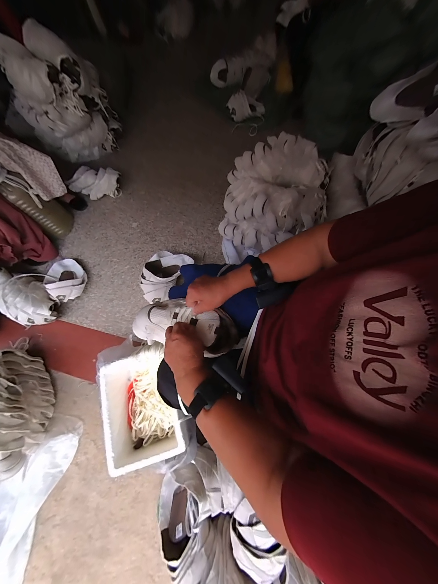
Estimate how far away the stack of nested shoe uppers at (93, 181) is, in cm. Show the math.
Edges: (66, 183), (119, 186)
True size ≈ 33.7 cm
Size in the image = √((119 - 66)² + (186 - 183)²) = 53 px
Focal length ≈ 180 px
Depth = focal length × true size / size in the image = 180 × 33.7 / 53 = 114.5 cm
